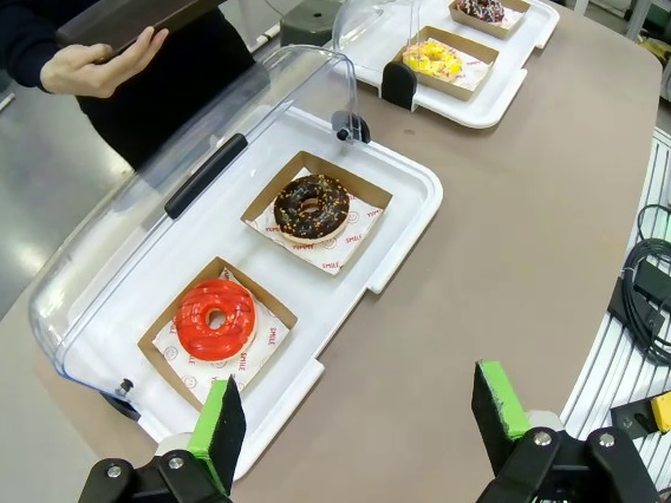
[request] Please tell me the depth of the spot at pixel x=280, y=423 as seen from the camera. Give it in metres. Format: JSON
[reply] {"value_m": 0.410}
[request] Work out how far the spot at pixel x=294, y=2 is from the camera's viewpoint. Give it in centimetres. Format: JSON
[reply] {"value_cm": 230.3}
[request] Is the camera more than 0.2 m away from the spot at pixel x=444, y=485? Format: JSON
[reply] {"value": true}
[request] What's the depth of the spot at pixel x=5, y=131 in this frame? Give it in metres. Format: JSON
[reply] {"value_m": 2.124}
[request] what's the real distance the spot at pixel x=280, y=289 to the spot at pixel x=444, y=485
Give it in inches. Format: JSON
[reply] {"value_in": 11.4}
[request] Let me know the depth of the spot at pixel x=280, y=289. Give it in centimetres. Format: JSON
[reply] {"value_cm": 49.7}
